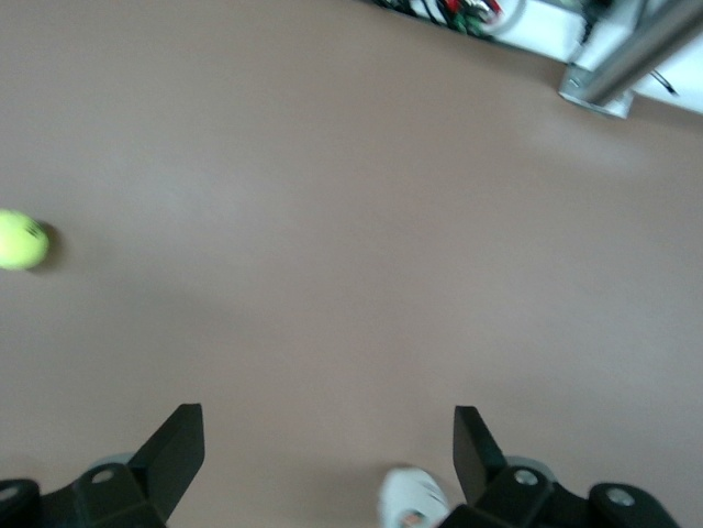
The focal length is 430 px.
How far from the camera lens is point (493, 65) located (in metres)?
0.53

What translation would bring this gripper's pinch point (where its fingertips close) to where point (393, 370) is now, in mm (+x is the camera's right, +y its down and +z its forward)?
(58, 62, 358)

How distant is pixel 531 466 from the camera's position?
0.352 ft

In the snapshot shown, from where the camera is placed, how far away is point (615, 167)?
520 millimetres

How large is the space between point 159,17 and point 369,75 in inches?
11.37

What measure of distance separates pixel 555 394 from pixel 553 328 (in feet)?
0.26

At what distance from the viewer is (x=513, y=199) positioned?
0.53 metres

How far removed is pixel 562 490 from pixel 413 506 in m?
0.38

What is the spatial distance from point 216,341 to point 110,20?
0.45 m

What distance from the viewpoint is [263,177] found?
0.54 meters

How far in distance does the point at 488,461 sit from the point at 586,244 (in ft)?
1.58

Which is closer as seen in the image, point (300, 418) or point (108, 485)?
point (108, 485)

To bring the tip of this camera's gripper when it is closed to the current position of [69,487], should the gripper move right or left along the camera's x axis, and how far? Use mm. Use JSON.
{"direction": "left", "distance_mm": 61}

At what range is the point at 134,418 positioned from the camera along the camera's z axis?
1.754 ft

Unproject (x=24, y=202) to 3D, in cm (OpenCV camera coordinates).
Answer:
(-43.3, -8.6, 55.3)

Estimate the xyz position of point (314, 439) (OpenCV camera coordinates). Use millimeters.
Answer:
(-50, 210, 523)

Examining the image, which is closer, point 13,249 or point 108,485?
point 108,485

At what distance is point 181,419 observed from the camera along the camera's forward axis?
0.14 metres

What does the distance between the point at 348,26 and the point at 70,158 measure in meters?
0.40

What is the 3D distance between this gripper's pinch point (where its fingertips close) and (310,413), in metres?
0.38

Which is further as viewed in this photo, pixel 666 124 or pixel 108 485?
pixel 666 124

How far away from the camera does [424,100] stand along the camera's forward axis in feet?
1.75

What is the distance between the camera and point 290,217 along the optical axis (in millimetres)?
536

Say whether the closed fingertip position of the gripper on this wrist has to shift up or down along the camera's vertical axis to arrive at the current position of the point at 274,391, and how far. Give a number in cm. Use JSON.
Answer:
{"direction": "down", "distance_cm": 8.9}

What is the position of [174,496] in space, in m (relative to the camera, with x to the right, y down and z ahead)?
(-0.055, 0.069, 0.128)
